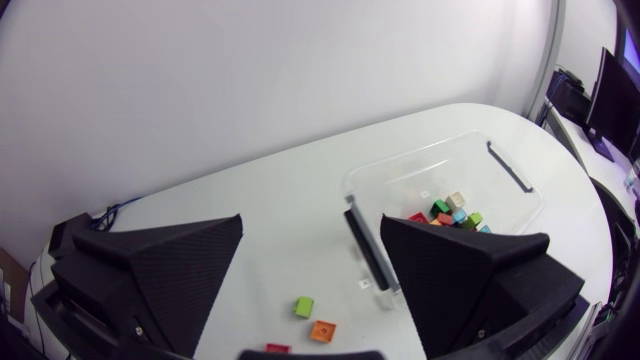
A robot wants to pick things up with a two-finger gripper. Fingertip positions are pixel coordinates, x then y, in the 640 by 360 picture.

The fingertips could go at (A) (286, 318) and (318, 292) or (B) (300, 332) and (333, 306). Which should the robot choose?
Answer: A

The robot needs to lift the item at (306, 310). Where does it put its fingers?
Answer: [[291, 305], [319, 310]]

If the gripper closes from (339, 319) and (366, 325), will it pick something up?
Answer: No

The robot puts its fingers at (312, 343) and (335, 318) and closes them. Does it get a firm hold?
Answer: Yes

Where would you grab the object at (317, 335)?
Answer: [[317, 351], [330, 311]]

